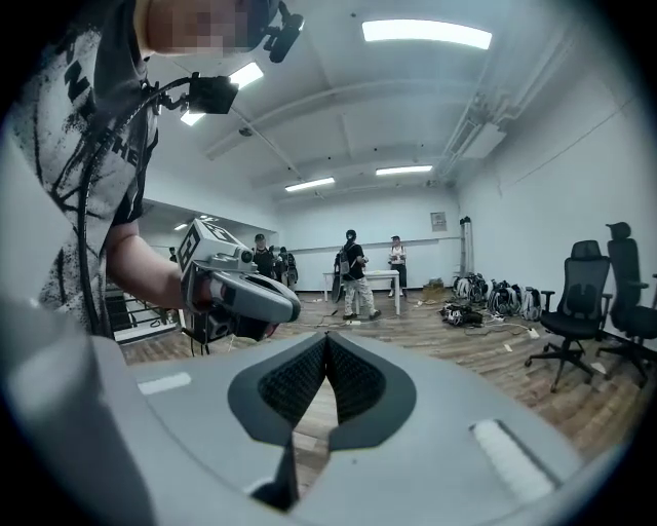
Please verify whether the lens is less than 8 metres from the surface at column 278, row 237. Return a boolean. true
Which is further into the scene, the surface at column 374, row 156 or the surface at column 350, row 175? the surface at column 350, row 175
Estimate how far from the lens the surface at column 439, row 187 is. 3.80 metres
